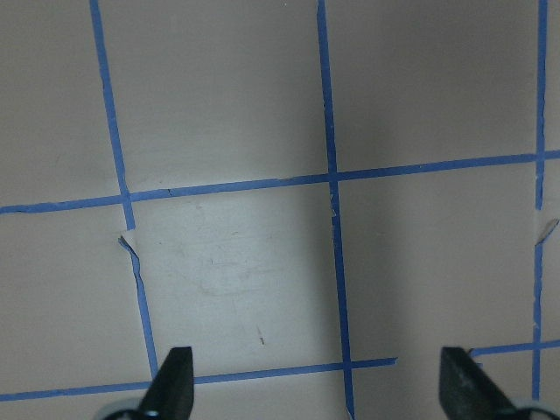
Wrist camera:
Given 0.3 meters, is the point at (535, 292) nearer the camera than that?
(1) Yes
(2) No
2
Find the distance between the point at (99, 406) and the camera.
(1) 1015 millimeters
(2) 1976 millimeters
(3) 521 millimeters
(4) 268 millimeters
3
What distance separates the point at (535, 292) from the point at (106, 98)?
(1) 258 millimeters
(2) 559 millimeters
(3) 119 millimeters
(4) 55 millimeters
2
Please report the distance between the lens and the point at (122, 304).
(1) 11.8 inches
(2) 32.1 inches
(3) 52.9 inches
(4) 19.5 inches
4
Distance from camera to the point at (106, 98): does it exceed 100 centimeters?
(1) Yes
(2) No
2
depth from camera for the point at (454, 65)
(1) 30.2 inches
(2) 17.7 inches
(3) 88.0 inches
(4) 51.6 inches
2
